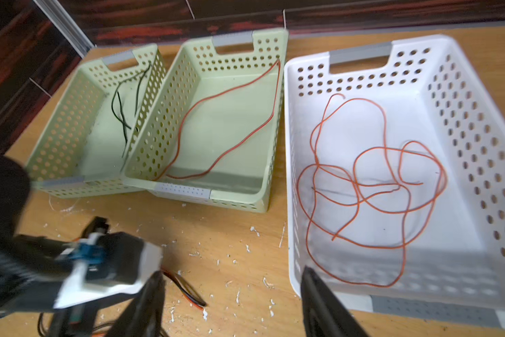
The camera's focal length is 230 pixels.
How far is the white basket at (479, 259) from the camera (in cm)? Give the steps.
Real size ≈ 30.0 cm
Edges: (415, 38), (422, 317)
Size in the image = sqrt((422 - 415)^2 + (317 - 38)^2) = 279 px
Depth = focal length * real size / size in the image = 230 * 30.0 / 279 = 24.7 cm
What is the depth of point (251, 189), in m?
0.346
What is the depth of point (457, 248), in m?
0.246
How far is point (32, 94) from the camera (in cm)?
68.7
